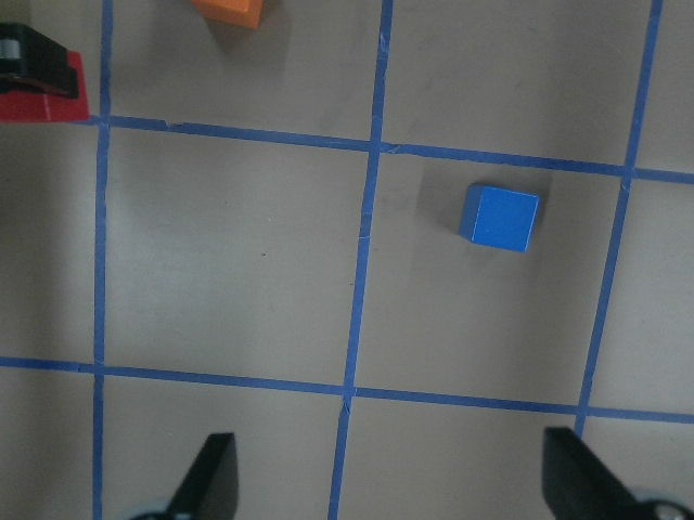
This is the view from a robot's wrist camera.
- From the camera, how far is the surface at column 368, row 130? Round it.
- I'd say 18 inches.
- What is the distance between the camera and the surface at column 1, row 157? Round it.
- Somewhere near 18 inches.
- Tell me if the surface at column 98, row 114 is beyond 35 inches from the camera. Answer yes or no.
- No.
- What's the z-distance of the surface at column 519, row 94 from the camera? Round it.
- It's 18 inches away.
- If I'm looking through this camera, how far away is the surface at column 350, row 133? Round it.
- The camera is 18 inches from the surface at column 350, row 133.
- Along the viewing direction, how far away is the surface at column 256, row 423? Round it.
- About 20 inches from the camera.
- what depth is the surface at column 607, row 159 at
Round it.
- Around 18 inches.
